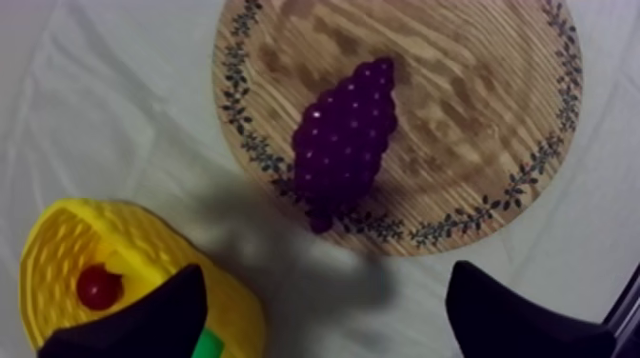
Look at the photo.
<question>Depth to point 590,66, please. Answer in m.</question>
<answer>0.257 metres</answer>
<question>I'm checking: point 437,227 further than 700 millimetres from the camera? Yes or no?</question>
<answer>No</answer>
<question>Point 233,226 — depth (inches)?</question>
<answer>13.3 inches</answer>
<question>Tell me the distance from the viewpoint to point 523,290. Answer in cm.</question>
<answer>30.1 centimetres</answer>
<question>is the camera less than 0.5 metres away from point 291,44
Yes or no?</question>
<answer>Yes</answer>
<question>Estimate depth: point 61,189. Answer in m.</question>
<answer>0.374 metres</answer>
